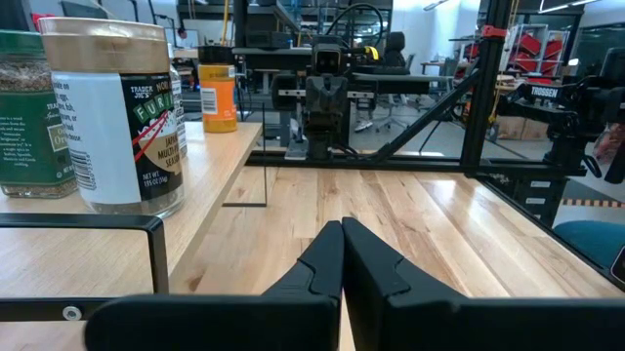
Input: can u tell if the green-lidded jar located at (35, 162) is left or right of gripper
A) right
B) left
Output: B
Input: Tell me the sideways offset of the green lid relative to the end effector.
A) left: 0.197 meters
B) right: 0.197 meters
Output: A
Input: What's the forward offset of the green lid from the fingertips along the tool axis?
A) 0.206 meters
B) 0.118 meters
Output: B
Input: Find the offset of the white-lidded jar located at (107, 54) from the fingertip point, expressed in the gripper frame.
A) left: 0.119 meters, up: 0.061 meters, forward: 0.079 meters
B) right: 0.119 meters, up: 0.061 meters, forward: 0.079 meters
C) right: 0.119 meters, down: 0.061 meters, forward: 0.079 meters
D) left: 0.119 meters, down: 0.061 meters, forward: 0.079 meters
Output: A
